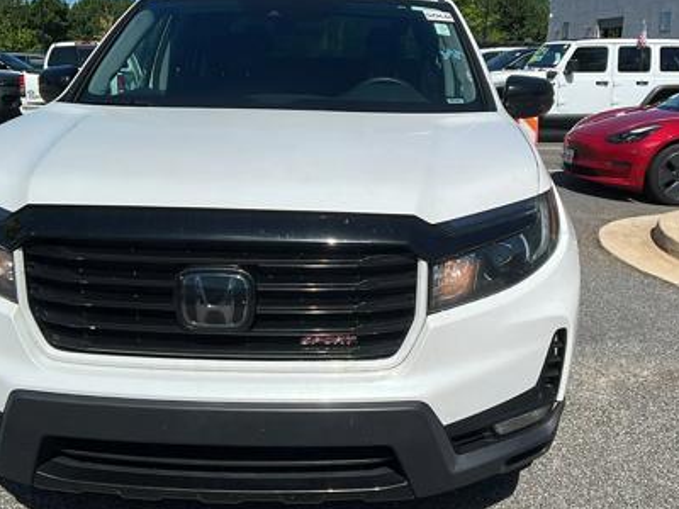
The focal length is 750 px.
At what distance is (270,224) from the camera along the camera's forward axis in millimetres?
1909

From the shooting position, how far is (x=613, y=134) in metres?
8.35

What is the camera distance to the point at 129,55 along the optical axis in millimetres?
3451

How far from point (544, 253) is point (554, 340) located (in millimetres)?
254

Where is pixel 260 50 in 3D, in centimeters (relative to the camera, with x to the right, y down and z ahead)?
(-35, -92, 335)

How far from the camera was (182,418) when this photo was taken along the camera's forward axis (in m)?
1.89

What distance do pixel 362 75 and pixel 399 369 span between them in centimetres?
172

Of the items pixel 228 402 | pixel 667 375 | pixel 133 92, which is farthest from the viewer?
pixel 667 375

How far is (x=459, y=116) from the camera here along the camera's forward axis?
292 cm

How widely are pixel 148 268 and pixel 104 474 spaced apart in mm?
561

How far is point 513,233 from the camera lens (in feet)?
6.98

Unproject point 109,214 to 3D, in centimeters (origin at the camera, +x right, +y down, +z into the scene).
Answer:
(-59, -10, 193)

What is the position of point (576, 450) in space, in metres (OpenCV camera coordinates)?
(0.93, 0.77, 2.99)

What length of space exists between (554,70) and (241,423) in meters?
13.5

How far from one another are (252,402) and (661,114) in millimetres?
7922

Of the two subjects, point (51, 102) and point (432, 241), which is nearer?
point (432, 241)

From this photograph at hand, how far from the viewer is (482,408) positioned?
6.79ft

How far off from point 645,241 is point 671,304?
5.43 feet

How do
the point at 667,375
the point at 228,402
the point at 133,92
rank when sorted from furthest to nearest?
the point at 667,375 > the point at 133,92 > the point at 228,402

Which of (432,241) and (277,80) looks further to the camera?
(277,80)

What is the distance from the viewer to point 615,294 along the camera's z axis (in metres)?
5.02

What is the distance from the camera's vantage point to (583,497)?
269 cm

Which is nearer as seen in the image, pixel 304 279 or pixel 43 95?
pixel 304 279
